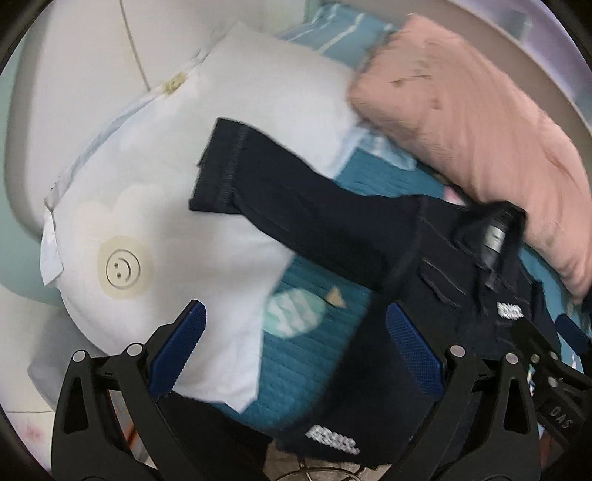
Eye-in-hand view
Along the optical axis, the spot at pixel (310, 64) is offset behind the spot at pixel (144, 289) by 133 millimeters.
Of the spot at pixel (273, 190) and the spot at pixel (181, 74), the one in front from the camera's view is the spot at pixel (273, 190).
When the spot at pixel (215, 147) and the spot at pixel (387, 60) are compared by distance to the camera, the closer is the spot at pixel (215, 147).
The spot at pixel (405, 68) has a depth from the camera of 291 millimeters.
